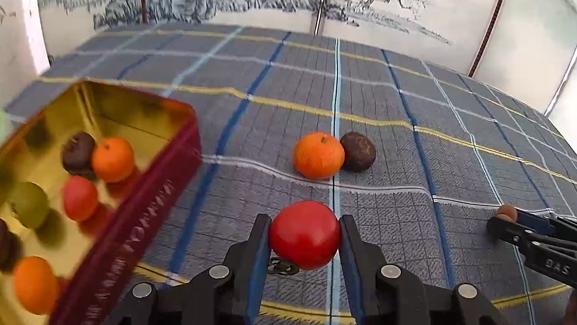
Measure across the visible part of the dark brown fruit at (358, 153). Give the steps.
Physical size ≈ 3.8 cm
Endpoints: (356, 131), (360, 172)
Size in the image = √((360 − 356)² + (172 − 131)²) = 41 px
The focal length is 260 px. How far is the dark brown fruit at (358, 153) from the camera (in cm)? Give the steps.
Depth = focal length × physical size / size in the image = 260 × 3.8 / 41 = 24.1 cm
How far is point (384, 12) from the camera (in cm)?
59.3
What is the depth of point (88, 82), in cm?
19.5
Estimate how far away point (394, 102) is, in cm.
35.2
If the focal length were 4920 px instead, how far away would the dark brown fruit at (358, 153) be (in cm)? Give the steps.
Depth = focal length × physical size / size in the image = 4920 × 3.8 / 41 = 456.0 cm
